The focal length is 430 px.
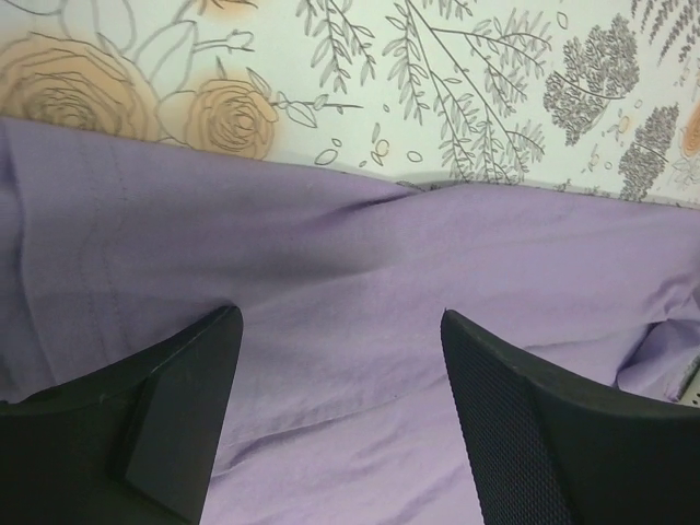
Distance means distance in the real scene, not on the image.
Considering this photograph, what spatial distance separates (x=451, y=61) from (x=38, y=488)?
0.167 metres

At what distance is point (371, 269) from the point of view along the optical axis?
17.5 centimetres

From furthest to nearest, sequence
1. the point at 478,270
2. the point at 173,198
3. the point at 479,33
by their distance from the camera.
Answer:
1. the point at 478,270
2. the point at 479,33
3. the point at 173,198

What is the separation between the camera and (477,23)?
15.7 centimetres

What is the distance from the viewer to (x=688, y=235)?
337 millimetres

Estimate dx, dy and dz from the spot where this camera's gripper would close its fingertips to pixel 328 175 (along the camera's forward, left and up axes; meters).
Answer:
(0.000, 0.003, 0.050)

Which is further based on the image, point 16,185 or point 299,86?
point 299,86

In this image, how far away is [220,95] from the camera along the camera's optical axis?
4.79 inches

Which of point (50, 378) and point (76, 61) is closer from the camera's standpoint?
point (76, 61)

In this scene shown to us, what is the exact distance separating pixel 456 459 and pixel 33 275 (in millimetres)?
273

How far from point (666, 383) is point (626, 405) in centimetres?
56.3

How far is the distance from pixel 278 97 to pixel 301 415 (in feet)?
0.427

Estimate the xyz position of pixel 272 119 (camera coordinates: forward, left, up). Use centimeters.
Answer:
(13.2, 2.1, 4.5)

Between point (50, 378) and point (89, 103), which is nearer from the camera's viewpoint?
point (89, 103)

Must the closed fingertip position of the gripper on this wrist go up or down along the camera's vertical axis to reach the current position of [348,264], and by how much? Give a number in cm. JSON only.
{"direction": "up", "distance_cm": 1.9}

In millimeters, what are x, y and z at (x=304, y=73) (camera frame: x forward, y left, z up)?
(132, 11, 59)

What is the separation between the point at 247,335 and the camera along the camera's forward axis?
160 mm

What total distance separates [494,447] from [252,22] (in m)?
0.126

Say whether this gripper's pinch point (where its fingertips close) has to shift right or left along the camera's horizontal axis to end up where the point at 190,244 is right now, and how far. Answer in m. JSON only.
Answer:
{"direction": "left", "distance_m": 0.046}

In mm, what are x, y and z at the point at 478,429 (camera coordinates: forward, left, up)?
(107, -34, -41)

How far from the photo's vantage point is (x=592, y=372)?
13.93 inches

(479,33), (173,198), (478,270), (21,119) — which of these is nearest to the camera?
(21,119)

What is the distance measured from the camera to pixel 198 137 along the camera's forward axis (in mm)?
123

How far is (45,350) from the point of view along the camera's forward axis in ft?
0.406

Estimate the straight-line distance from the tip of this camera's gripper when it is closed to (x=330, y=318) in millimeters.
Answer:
27

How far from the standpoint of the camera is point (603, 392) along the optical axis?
78 millimetres

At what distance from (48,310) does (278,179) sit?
0.252 feet
